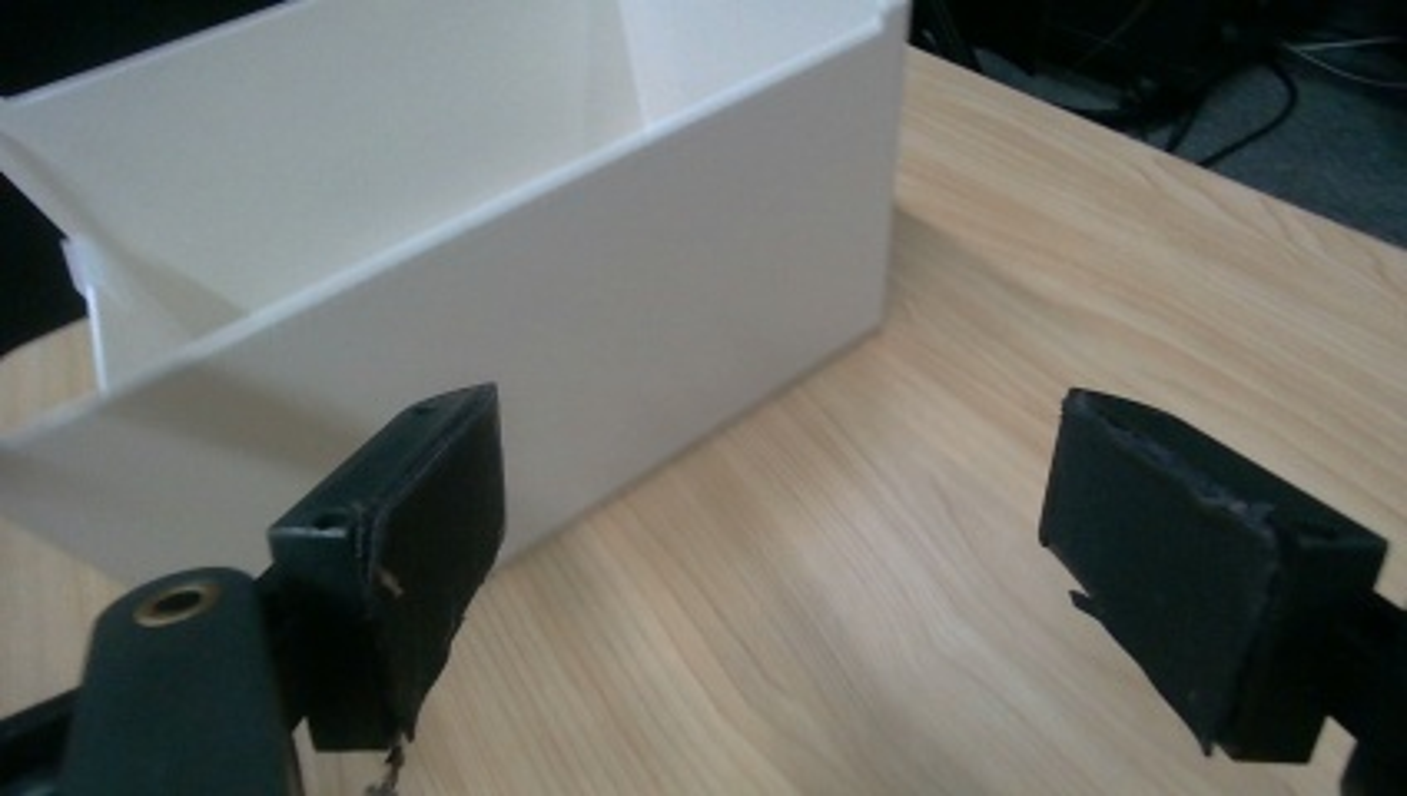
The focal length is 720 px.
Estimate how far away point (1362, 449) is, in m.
0.267
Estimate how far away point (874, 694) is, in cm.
23.5
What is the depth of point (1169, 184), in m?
0.376
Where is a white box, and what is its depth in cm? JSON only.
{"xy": [549, 316], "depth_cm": 21.8}
